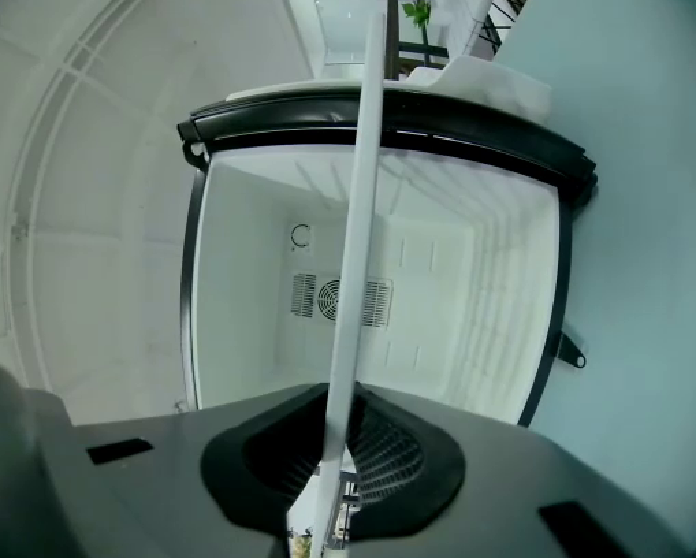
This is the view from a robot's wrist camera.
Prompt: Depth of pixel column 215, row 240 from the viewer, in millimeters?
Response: Depth: 223 mm.

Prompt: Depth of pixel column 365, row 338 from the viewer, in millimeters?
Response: Depth: 389 mm.

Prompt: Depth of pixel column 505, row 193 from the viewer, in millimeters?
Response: Depth: 194 mm.

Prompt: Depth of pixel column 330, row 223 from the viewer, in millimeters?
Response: Depth: 387 mm.

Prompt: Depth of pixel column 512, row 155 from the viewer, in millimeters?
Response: Depth: 154 mm.

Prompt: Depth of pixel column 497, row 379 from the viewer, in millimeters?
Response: Depth: 233 mm.

